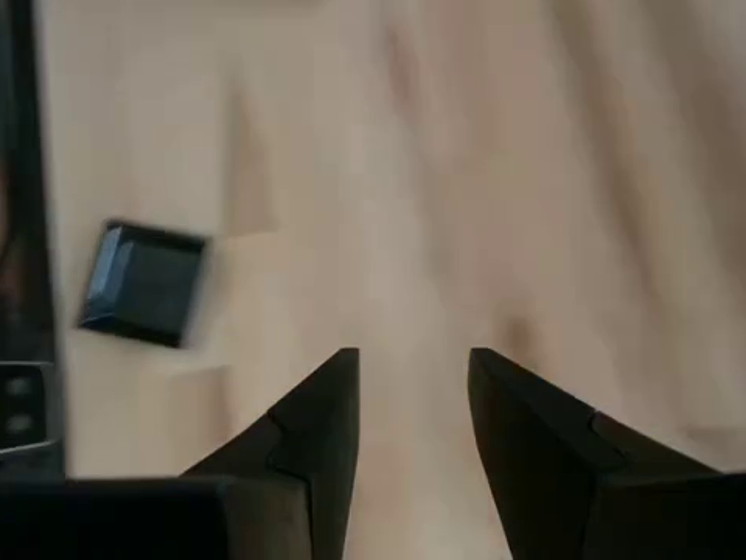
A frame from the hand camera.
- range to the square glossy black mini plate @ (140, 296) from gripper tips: 22 cm
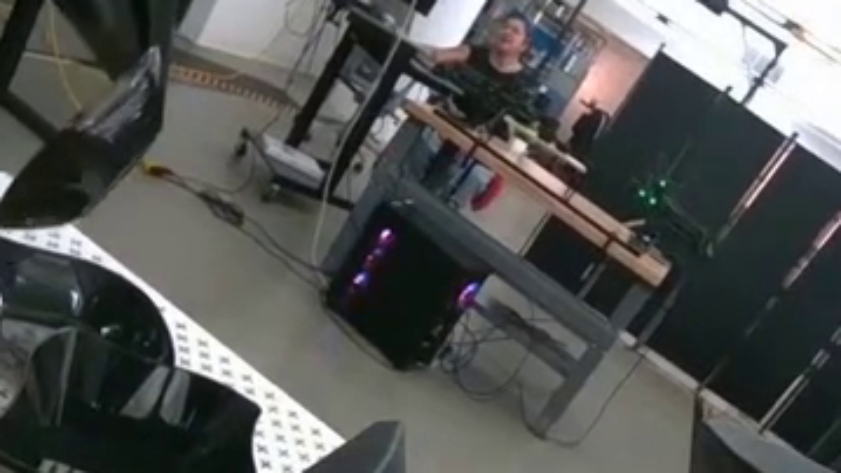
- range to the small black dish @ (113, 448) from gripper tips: 25 cm
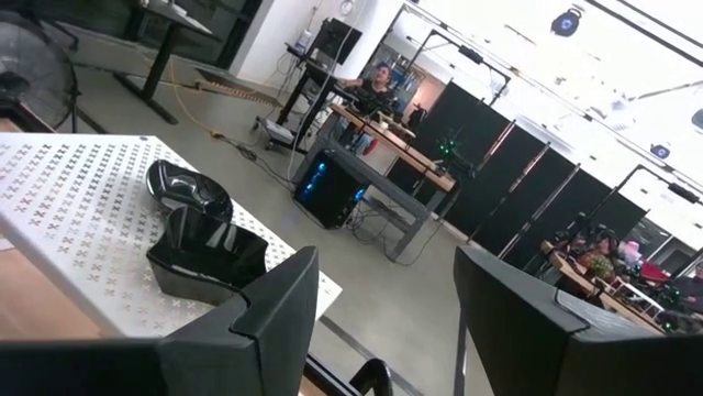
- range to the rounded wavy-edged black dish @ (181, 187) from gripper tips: 31 cm
